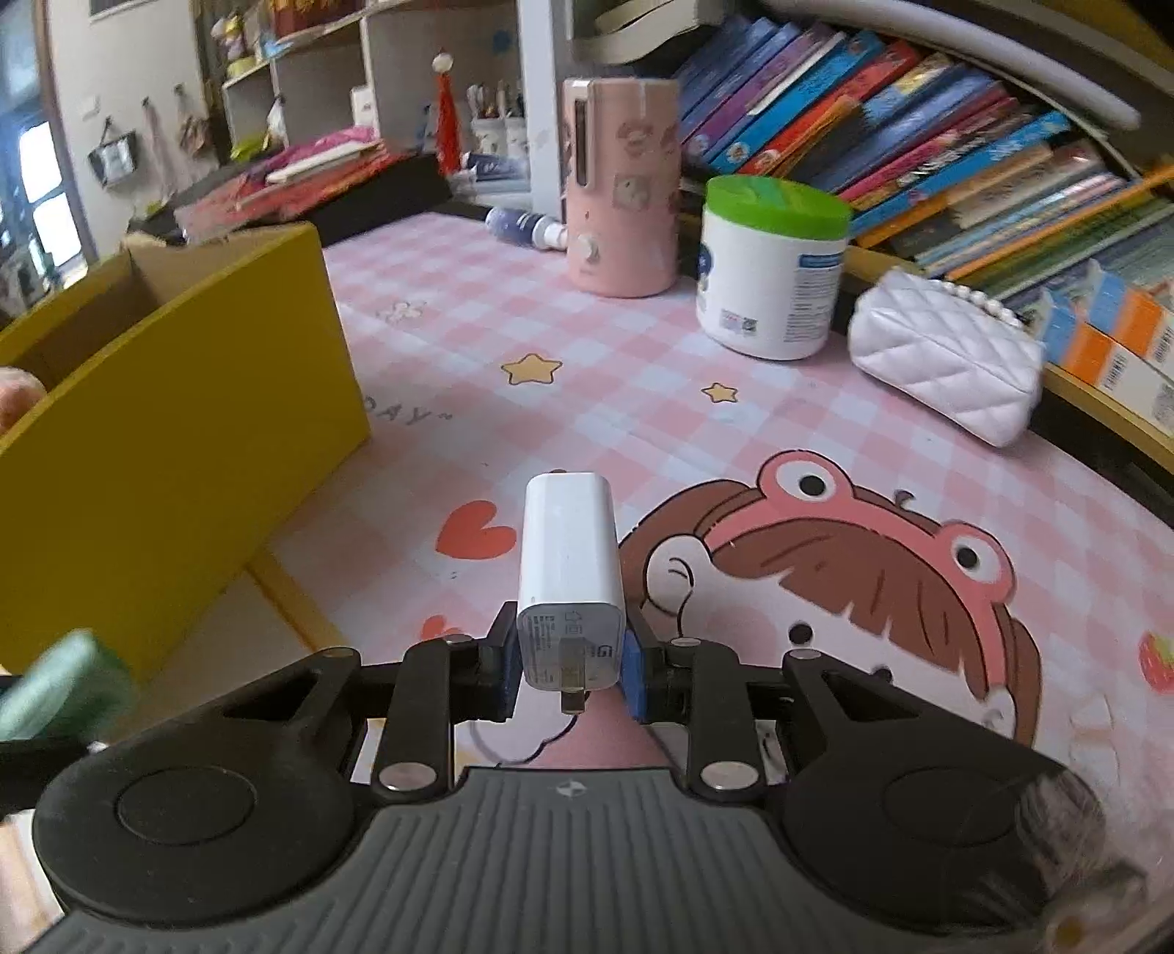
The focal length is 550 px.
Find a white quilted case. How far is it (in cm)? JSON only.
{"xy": [915, 336], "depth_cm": 26.2}
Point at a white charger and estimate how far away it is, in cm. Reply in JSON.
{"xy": [572, 621], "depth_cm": 12.1}
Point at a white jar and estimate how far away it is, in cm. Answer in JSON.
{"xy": [772, 236], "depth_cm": 27.2}
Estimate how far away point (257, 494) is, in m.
0.222
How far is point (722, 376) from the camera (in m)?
0.316
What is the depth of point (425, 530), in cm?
23.7
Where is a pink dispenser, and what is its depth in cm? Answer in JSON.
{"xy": [621, 124], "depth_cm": 30.4}
